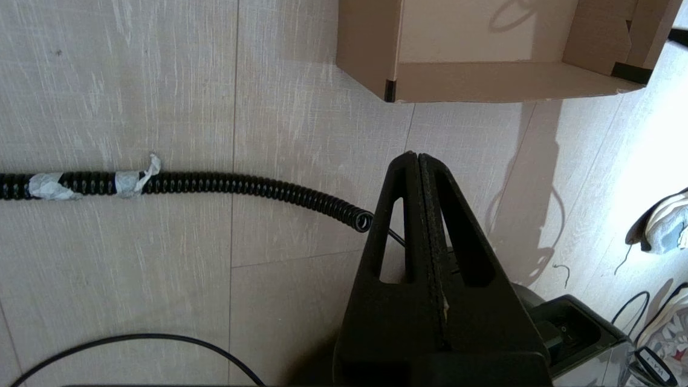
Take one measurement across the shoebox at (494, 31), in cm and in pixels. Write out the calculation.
Actual size ≈ 33.9 cm
Endpoints: (338, 31), (668, 31)
Size in the image = 668 - 338 = 330 px
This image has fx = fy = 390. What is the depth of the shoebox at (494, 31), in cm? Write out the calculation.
Depth = focal length × actual size / size in the image = 390 × 33.9 / 330 = 40.1 cm
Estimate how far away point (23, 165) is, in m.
0.312
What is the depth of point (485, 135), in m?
0.523
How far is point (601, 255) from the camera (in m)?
0.846
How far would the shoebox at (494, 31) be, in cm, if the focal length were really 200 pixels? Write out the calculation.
Depth = focal length × actual size / size in the image = 200 × 33.9 / 330 = 20.5 cm
